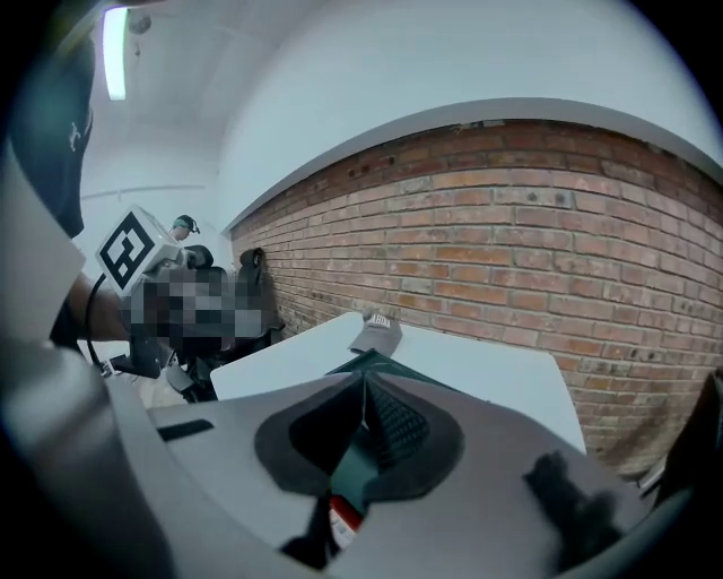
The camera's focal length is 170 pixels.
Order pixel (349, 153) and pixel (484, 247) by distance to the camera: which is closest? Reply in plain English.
Going with pixel (484, 247).
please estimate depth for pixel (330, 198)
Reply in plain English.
Around 29.8 inches.
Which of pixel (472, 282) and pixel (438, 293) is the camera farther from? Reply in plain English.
Pixel (438, 293), it's more distant.
